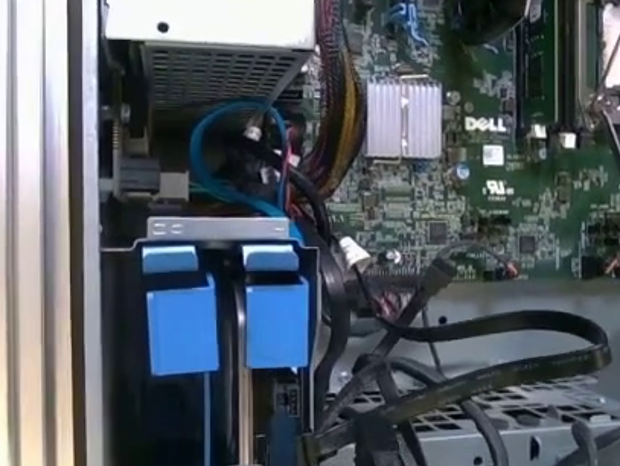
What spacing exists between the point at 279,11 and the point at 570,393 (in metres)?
0.269

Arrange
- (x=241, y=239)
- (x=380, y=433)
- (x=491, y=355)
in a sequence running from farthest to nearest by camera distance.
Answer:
(x=491, y=355) → (x=241, y=239) → (x=380, y=433)

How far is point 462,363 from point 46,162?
26.5 centimetres

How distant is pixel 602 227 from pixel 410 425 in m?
0.195

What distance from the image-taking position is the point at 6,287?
311 millimetres

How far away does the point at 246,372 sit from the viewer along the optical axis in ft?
0.624

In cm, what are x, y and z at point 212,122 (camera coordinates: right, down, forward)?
(-4.0, -4.6, 24.9)

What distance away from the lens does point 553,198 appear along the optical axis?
14.51 inches

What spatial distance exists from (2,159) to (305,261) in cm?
20.7

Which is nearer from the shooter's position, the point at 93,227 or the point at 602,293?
the point at 93,227

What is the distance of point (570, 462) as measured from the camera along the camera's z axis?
0.849ft

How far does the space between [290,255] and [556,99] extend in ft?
0.708

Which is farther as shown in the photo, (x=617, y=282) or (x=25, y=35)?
(x=617, y=282)

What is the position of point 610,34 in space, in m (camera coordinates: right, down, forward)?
(0.181, -0.120, 0.374)

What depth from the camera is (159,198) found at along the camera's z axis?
0.730ft

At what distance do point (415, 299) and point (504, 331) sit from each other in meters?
0.074

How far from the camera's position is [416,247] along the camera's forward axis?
0.346 m

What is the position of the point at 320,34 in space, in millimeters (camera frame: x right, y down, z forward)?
(4, -83, 255)

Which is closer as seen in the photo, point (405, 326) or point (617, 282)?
point (405, 326)

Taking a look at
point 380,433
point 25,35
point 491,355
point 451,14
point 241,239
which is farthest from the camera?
point 491,355

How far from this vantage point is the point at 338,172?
27.0 centimetres

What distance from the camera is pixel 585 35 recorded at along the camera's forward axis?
14.63 inches

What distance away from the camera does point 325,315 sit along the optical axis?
233mm
